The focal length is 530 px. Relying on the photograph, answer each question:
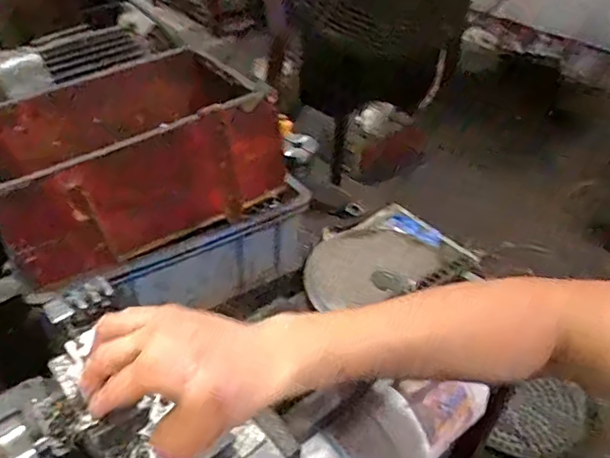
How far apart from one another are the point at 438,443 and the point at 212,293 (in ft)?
1.194

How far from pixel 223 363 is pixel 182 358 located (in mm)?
25

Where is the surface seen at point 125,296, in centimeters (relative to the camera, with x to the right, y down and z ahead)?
(-23.3, 8.7, 67.8)

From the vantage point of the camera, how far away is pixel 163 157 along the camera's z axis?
0.625 meters

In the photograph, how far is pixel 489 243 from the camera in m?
2.438

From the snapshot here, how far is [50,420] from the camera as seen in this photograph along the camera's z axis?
1.633 feet

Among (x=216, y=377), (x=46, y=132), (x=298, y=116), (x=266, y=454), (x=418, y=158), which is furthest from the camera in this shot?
(x=298, y=116)

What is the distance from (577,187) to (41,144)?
2330mm

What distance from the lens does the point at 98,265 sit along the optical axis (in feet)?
2.100

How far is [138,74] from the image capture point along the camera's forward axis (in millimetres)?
782

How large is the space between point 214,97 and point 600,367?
64.7cm

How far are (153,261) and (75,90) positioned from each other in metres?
0.290

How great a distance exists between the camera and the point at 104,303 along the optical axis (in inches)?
22.56

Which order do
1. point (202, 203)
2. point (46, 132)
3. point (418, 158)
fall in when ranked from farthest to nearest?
point (418, 158), point (46, 132), point (202, 203)

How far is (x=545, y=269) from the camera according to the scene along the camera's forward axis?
1.930 m

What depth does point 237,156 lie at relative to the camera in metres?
0.678

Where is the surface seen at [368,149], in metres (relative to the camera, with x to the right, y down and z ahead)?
(0.270, -0.345, 2.344)

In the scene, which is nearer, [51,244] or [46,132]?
[51,244]

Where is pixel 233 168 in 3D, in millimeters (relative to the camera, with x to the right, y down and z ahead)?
(-93, -78, 686)

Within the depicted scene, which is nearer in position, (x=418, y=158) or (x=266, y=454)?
(x=266, y=454)

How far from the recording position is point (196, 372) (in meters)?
0.308

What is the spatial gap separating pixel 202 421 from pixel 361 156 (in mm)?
2128

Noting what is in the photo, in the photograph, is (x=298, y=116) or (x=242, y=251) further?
(x=298, y=116)
